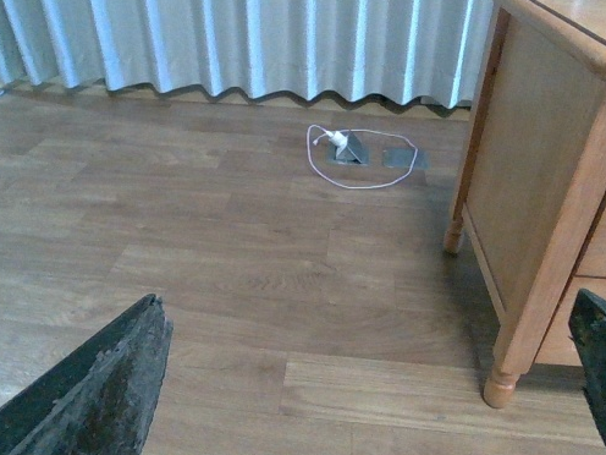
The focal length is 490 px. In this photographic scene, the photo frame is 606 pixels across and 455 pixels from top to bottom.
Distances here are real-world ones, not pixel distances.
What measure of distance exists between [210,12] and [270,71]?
0.862 ft

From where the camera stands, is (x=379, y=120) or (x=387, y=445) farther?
(x=379, y=120)

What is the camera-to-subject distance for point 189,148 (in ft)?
4.60

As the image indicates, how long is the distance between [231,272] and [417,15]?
3.379ft

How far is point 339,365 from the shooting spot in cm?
77.8

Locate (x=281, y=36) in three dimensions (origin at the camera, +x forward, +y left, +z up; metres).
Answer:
(1.574, 0.069, 0.623)

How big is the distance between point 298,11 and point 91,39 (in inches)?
28.58

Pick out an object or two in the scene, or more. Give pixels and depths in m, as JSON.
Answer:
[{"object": "floor", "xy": [232, 284], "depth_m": 0.934}]

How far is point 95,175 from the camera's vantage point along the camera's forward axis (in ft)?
4.14

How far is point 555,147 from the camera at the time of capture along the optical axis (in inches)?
20.19

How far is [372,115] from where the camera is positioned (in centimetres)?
165.1

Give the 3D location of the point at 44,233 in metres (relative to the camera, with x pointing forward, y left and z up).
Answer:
(1.054, 0.553, -0.012)

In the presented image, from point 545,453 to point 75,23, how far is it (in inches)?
69.43

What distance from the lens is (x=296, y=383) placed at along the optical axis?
74.8 cm

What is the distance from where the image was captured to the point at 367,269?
38.48 inches

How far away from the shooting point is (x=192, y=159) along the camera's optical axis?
135.1cm

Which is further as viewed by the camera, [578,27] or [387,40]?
[387,40]

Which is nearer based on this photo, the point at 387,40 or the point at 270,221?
the point at 270,221
